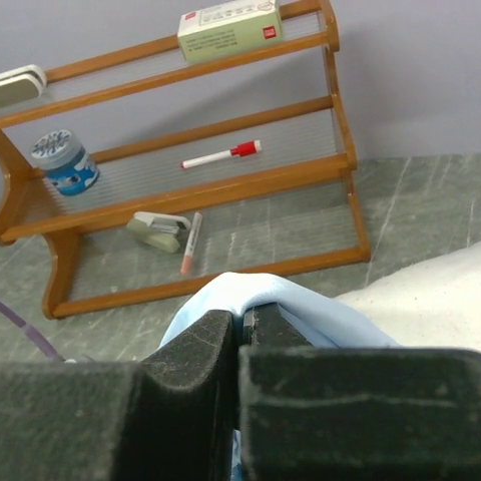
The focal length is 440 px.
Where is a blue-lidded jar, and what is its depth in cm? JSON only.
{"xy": [59, 154], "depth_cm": 56.6}
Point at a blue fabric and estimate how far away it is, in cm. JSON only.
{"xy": [331, 323], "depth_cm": 13.6}
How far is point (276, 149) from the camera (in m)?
0.577
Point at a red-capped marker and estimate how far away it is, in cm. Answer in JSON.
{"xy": [251, 147], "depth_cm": 57.0}
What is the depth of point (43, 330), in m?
0.669
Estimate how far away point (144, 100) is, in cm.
72.2
